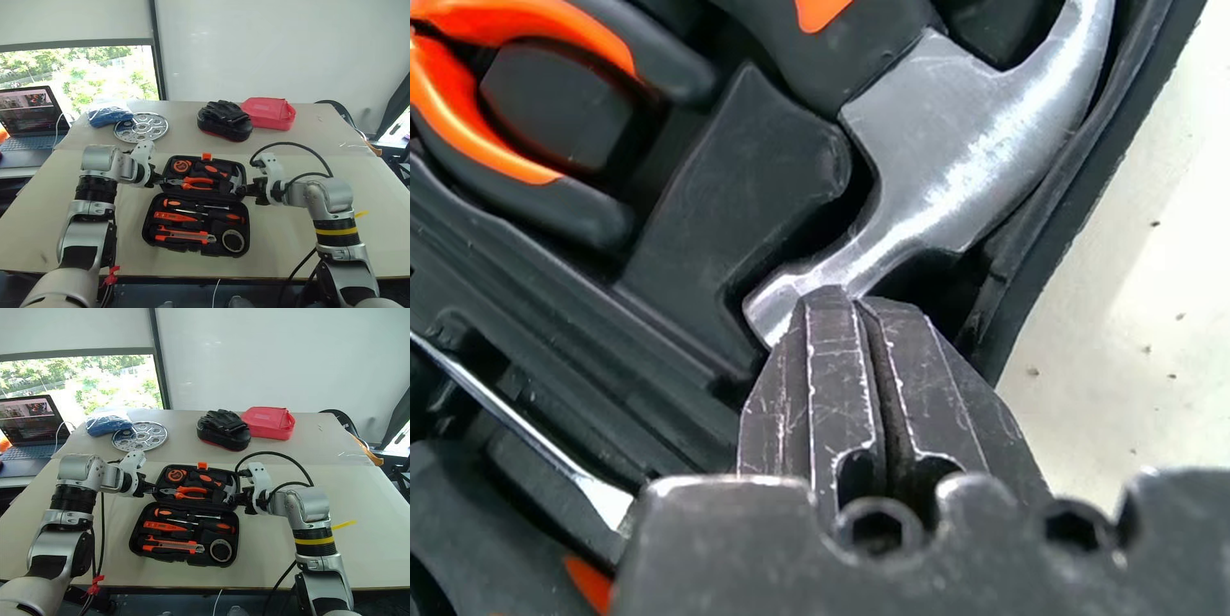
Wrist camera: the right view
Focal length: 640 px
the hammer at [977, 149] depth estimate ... 117 mm
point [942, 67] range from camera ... 118 mm
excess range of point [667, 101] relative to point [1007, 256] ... 38 mm
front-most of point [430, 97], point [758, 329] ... point [758, 329]
